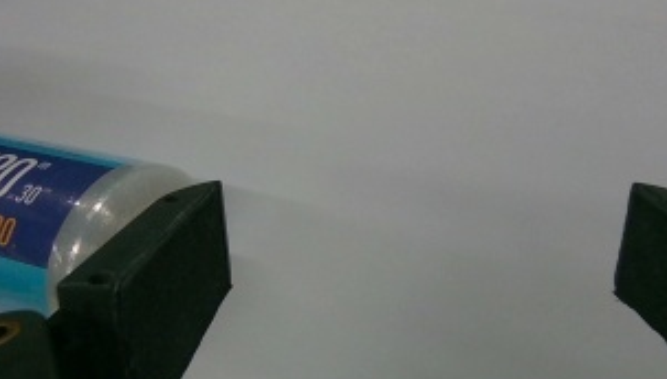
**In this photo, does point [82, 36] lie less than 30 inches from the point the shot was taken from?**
Yes

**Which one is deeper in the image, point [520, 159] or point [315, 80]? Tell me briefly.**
When point [315, 80] and point [520, 159] are compared by camera distance, the farther is point [315, 80].

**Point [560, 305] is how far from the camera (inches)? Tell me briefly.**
Measured from the camera, point [560, 305] is 6.0 inches away.

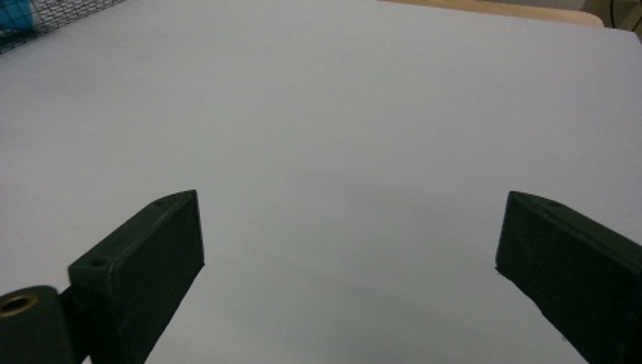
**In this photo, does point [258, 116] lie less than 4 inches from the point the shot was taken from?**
No

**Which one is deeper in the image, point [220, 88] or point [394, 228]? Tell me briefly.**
When point [394, 228] and point [220, 88] are compared by camera distance, the farther is point [220, 88].

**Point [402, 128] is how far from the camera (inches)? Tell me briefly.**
Measured from the camera, point [402, 128] is 9.4 inches away.

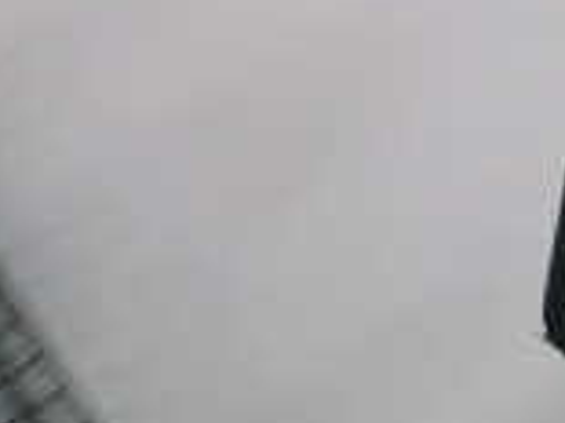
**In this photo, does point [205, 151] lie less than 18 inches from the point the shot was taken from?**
Yes

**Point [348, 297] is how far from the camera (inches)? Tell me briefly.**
Measured from the camera, point [348, 297] is 9.5 inches away.

